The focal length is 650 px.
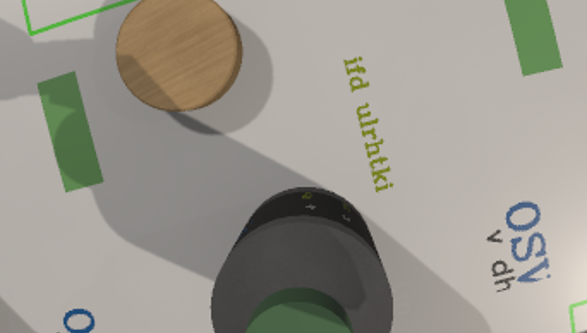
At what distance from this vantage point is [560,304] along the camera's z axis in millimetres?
276

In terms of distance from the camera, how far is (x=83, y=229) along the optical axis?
0.921 ft

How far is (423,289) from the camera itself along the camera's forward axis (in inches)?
10.93

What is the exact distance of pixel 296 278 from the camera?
17.8 centimetres

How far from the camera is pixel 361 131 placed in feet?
0.892

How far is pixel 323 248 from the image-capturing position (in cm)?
18.7

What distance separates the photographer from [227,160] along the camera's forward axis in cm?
27.5

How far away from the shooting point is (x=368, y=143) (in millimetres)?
272
